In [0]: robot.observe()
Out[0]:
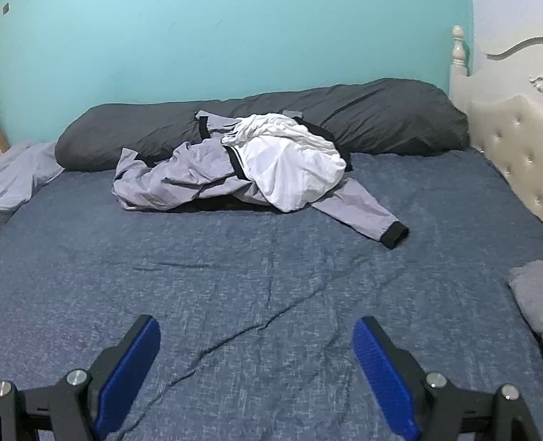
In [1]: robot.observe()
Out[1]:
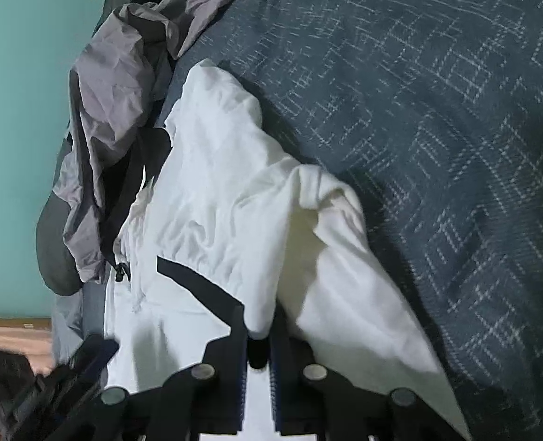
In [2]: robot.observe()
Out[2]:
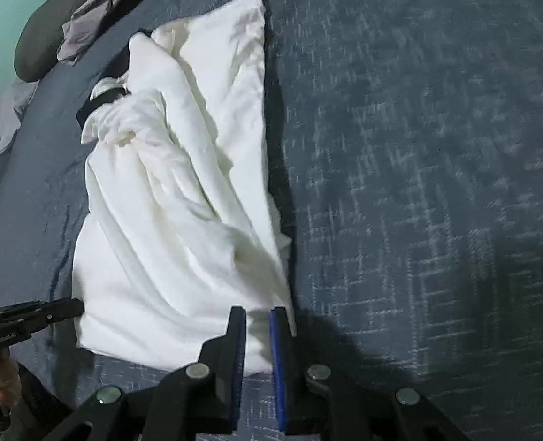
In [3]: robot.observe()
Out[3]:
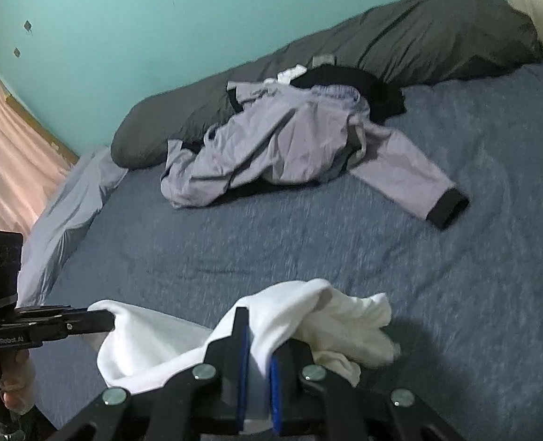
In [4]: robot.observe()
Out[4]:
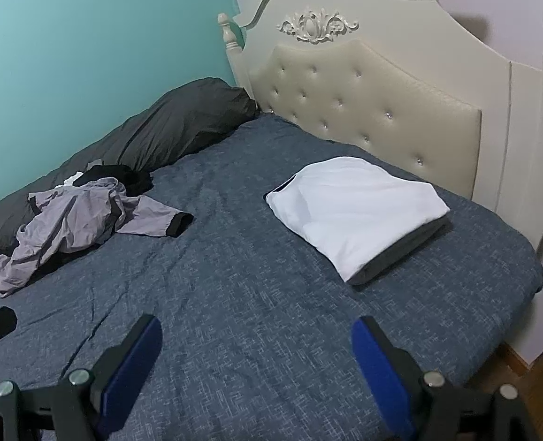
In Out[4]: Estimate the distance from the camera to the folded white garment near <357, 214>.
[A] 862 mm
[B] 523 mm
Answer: B
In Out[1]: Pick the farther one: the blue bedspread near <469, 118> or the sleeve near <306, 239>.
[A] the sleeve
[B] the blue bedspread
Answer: A
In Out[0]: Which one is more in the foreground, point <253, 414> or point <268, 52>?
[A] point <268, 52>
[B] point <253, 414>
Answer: B
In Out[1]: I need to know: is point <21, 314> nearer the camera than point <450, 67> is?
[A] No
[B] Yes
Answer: A
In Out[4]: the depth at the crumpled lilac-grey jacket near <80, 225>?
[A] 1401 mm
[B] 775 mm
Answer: B
